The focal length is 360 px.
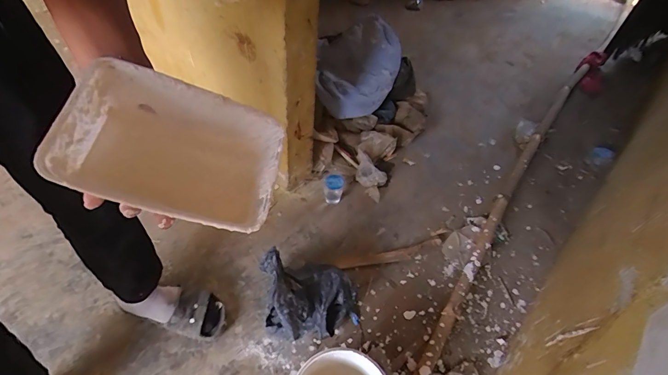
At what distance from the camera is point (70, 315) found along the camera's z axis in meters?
0.839

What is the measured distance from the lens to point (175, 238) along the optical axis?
101.0cm

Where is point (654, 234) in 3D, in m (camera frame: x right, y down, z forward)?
(0.481, 0.070, 0.534)

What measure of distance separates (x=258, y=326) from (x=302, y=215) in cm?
33.7

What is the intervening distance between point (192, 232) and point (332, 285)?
18.79 inches

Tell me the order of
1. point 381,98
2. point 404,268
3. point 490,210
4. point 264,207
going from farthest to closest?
point 381,98 → point 490,210 → point 404,268 → point 264,207

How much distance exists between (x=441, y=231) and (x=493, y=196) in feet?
0.768

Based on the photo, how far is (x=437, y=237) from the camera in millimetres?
1028

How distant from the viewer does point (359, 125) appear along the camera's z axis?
1232 mm

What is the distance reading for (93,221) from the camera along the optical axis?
1.947ft

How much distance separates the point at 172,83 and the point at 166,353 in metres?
0.699

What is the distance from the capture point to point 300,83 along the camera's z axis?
33.71 inches

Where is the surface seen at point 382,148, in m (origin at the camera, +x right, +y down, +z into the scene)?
(0.163, -0.131, 1.198)

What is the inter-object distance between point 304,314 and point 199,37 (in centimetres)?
74.8

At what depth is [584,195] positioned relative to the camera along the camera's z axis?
118.0 centimetres

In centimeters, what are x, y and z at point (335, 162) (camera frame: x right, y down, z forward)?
(0.5, -8.5, 121.1)

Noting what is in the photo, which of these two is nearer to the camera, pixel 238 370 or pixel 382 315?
pixel 238 370

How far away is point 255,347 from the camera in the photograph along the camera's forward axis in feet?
2.710

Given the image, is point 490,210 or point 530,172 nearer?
point 490,210

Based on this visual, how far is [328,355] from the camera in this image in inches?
26.57

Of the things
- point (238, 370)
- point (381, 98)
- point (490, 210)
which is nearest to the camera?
point (238, 370)

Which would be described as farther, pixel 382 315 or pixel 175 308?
pixel 382 315

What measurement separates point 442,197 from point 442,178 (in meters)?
0.087
